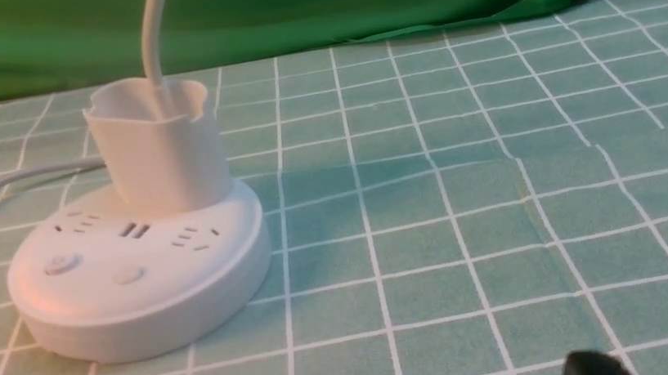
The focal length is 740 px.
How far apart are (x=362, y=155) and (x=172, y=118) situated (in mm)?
149

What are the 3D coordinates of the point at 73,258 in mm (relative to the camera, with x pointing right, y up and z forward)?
(-133, -36, 386)

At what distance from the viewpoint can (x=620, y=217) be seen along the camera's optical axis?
38.9cm

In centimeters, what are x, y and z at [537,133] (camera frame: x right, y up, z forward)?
(13.2, 3.5, 47.6)

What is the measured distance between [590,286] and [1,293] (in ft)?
1.05

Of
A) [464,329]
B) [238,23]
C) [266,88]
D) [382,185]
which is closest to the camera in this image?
[464,329]

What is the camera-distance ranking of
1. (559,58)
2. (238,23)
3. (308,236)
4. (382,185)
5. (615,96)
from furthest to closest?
(238,23), (559,58), (615,96), (382,185), (308,236)

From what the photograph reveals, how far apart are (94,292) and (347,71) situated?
1.004 feet

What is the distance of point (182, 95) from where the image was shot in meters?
0.40

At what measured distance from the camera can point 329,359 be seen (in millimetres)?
342

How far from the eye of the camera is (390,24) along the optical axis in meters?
0.64

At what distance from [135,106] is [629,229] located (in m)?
0.27

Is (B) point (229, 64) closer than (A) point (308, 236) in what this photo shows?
No

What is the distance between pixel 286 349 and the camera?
1.157ft

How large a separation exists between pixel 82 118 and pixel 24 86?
0.302 ft

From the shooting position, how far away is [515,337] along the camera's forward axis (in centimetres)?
33.3

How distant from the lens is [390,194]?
0.45 metres

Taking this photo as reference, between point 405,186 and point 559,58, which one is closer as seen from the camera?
point 405,186

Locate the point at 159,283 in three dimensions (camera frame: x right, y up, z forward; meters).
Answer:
(-0.084, -0.047, 0.361)

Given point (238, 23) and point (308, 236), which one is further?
point (238, 23)

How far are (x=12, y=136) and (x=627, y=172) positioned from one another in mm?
460

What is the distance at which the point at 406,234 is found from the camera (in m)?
0.41

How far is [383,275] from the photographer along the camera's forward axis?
384 mm
